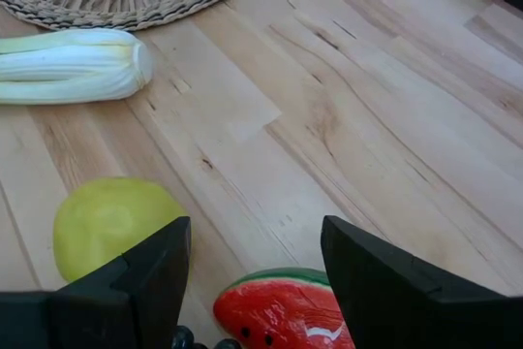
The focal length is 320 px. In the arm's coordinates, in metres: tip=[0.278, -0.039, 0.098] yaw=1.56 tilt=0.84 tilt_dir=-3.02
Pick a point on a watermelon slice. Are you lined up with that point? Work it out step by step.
Watermelon slice: pixel (288, 310)
Where the gripper would land if lowered straight down: (269, 270)
Gap right in the image ≈ 0.008 m
Gap up in the image ≈ -0.021 m
Image right, in the arm's axes = (cos(yaw), sin(yaw)) = (cos(1.56), sin(1.56)) = (0.011, 1.000)
Image up, in the arm's axes = (-sin(yaw), cos(yaw)) = (-1.000, 0.011)
Move = gap right × image right + gap up × image up = 0.008 × (0.011, 1.000) + (-0.021) × (-1.000, 0.011) = (0.021, 0.008) m
New position = tip + move = (0.278, -0.039) + (0.021, 0.008) = (0.299, -0.031) m
Distance to move = √(0.021² + 0.008²) = 0.022 m
Lined up (within 0.02 m)? 0.022 ≥ 0.02, so no
